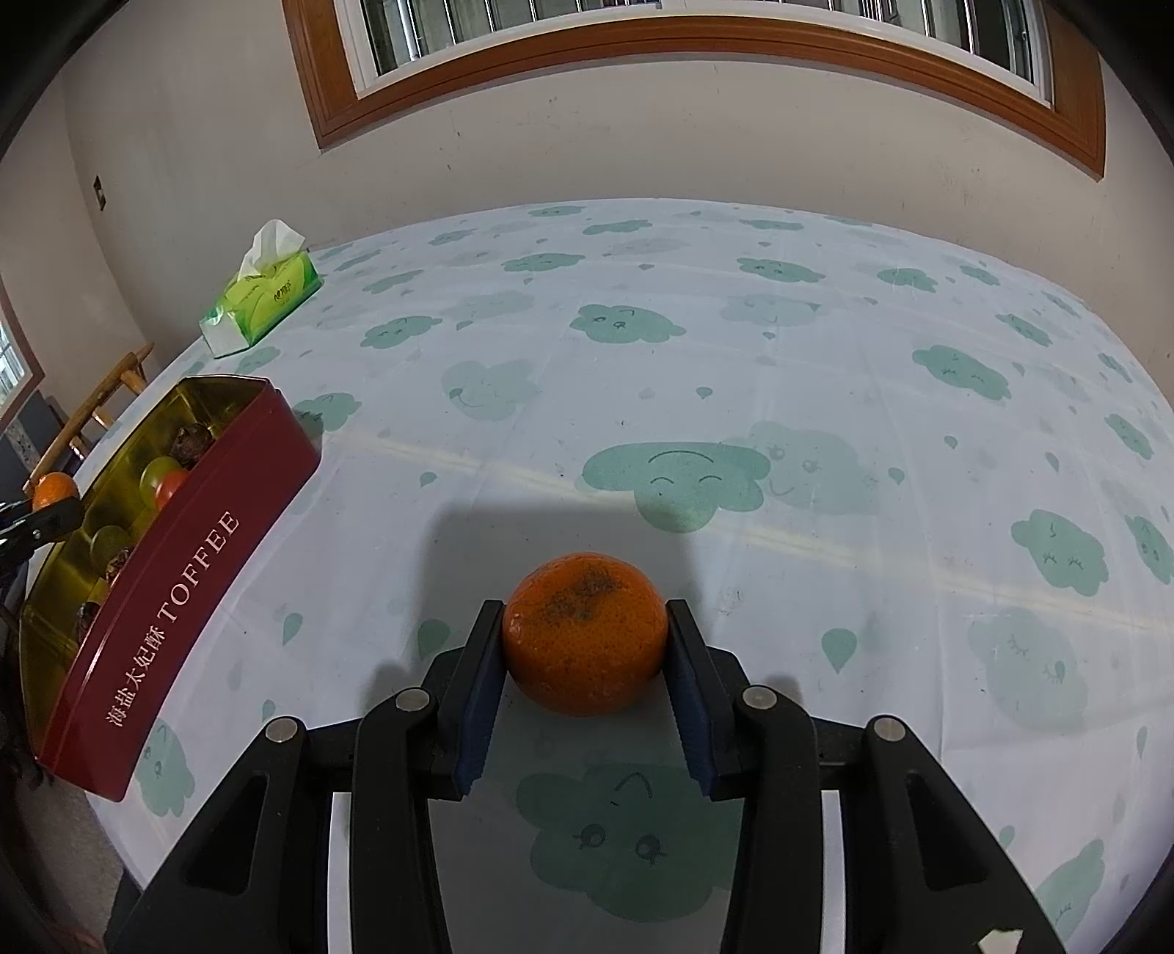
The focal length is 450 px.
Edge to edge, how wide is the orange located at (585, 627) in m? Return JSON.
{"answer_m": 0.038}
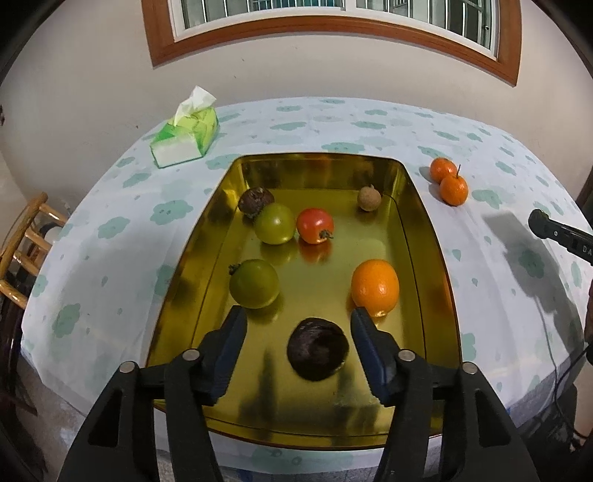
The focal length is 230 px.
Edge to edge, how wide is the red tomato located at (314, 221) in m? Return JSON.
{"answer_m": 0.031}
